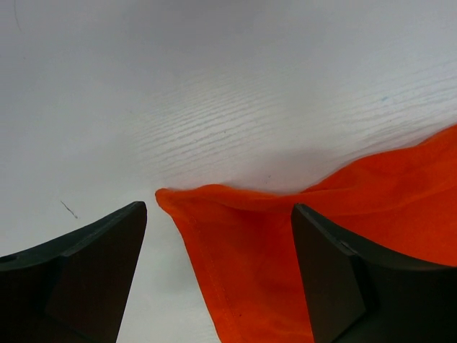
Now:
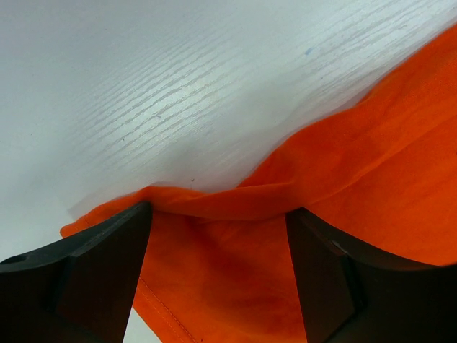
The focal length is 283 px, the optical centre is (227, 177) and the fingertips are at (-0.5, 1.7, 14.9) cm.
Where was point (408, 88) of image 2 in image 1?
out of view
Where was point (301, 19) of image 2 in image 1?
[384, 74]
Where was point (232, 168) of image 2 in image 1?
[303, 174]
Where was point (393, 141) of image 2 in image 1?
[441, 180]
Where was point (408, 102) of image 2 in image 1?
out of view
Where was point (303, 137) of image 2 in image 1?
[367, 162]
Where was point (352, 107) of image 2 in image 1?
[412, 147]
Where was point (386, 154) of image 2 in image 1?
[433, 190]
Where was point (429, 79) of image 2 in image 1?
out of view
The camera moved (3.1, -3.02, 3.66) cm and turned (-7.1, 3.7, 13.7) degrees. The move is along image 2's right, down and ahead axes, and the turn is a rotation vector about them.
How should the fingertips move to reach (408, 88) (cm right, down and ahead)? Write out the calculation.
In image 1: out of view, so can't triangulate
Estimated depth ≈ 13.1 cm
Right of the camera = (x − centre x) × depth ÷ focal length = (408 − 227) × 13.1 ÷ 283 = 8.4 cm
Down from the camera = (y − centre y) × depth ÷ focal length = (88 − 177) × 13.1 ÷ 283 = -4.1 cm
From the fingertips = (right, down, depth) − fingertips = (8.4, -4.1, 13.1) − (-0.5, 1.7, 14.9) = (8.9, -5.8, -1.8) cm
Between the fingers? no
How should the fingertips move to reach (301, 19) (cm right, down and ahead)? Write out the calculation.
In image 1: (384, 74)
Lens distortion: small
With the camera's turn undone = (384, 74) rotated by (7.1, -3.7, -13.7) degrees = (336, 2)
Parallax in x = 336 − 301 = 35 px
Pixels from centre = 336 − 227 = 109 px
Depth = (focal length × move right − pixels from centre × move ahead) ÷ parallax = (283 × 3.1 − 109 × 3.66) ÷ 35 = (877.3 − 398.94) ÷ 35 = 478.36 ÷ 35 = 13.7 cm
Right of the camera = (x − centre x) × depth ÷ focal length = (301 − 227) × 13.7 ÷ 283 = 3.6 cm
Down from the camera = (y − centre y) × depth ÷ focal length = (19 − 177) × 13.7 ÷ 283 = -7.6 cm
From the fingertips = (right, down, depth) − fingertips = (3.6, -7.6, 13.7) − (-0.5, 1.7, 14.9) = (4.1, -9.3, -1.2) cm
Between the fingers? no
